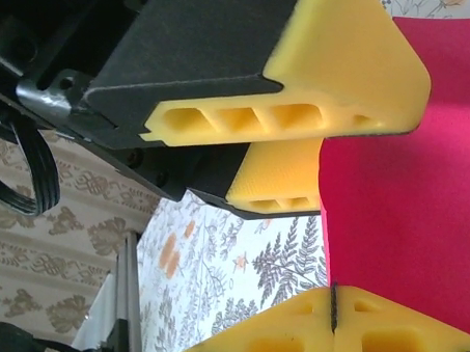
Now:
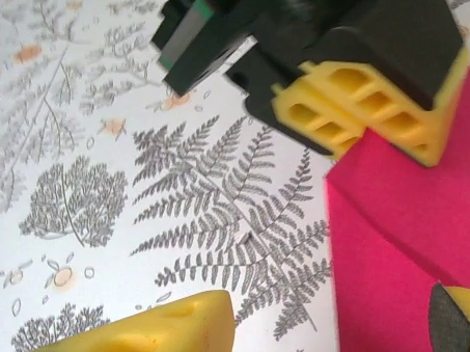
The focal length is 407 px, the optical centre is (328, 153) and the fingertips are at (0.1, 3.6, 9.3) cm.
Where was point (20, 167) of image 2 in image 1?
[201, 325]
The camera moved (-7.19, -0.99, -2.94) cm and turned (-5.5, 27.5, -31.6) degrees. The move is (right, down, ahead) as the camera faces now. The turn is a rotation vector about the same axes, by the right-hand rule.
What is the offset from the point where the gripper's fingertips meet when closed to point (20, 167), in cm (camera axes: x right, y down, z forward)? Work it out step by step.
In image 1: (201, 325)
Lens distortion: small
With the camera's turn undone = (201, 325) rotated by (5.5, -27.5, 31.6) degrees = (-159, 150)
Disparity in x = -159 - 20 = -179 px
Pixels from centre = -159 - 328 = -487 px
Depth = (focal length * move right - pixels from centre * move ahead) / disparity = (407 * (-7.19) - (-487) * (-2.94)) / (-179) = (-2926.33 - 1431.78) / (-179) = -4358.11 / (-179) = 24.3 cm
Right of the camera ~ -18.7 cm
Down from the camera ~ 0.9 cm
Offset = (right, down, depth) - fingertips = (-18.7, 0.9, 24.3) - (0.1, 3.6, 9.3) = (-18.8, -2.7, 15.0) cm
Between the fingers? no
